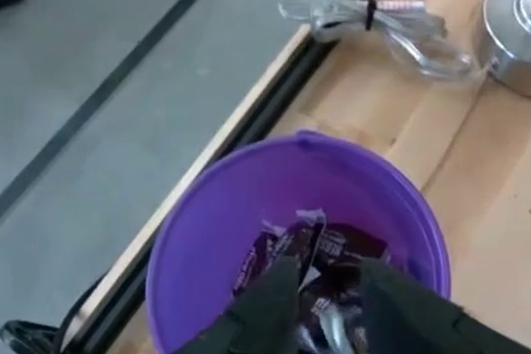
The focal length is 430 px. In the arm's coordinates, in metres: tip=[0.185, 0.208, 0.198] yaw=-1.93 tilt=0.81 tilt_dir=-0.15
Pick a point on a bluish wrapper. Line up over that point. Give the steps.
Bluish wrapper: pixel (338, 346)
Going straight down, the gripper lands at: (372, 352)
Gap right in the image ≈ -0.016 m
Gap up in the image ≈ -0.002 m
Image right, in the arm's axes = (cos(yaw), sin(yaw)) = (cos(-1.93), sin(-1.93)) = (-0.352, -0.936)
Image up, in the arm's axes = (-sin(yaw), cos(yaw)) = (0.936, -0.352)
Move = gap right * image right + gap up * image up = -0.016 * (-0.352, -0.936) + (-0.002) * (0.936, -0.352) = (0.004, 0.016) m
Target = tip + move = (0.185, 0.208) + (0.004, 0.016) = (0.189, 0.224) m
Length of the move = sqrt(0.004^2 + 0.016^2) = 0.016 m
Lined up to begin with (within 0.02 m)? 0.016 < 0.02, so yes
